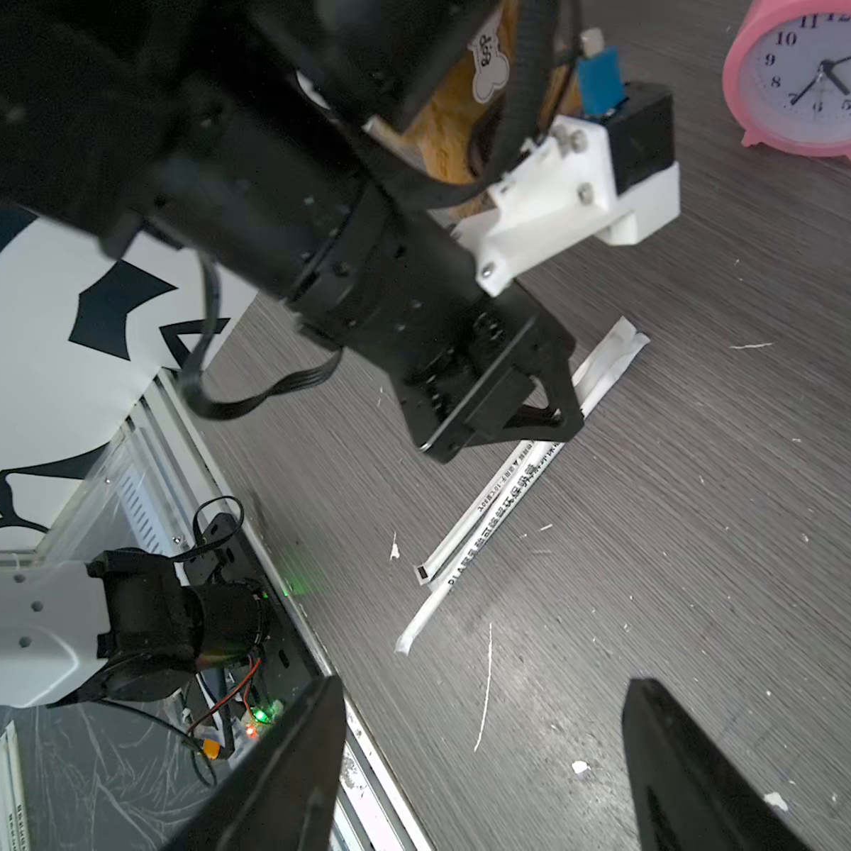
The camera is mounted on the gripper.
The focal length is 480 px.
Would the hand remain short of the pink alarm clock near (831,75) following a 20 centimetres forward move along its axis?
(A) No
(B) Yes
B
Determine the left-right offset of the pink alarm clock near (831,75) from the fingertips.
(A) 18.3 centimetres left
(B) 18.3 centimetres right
B
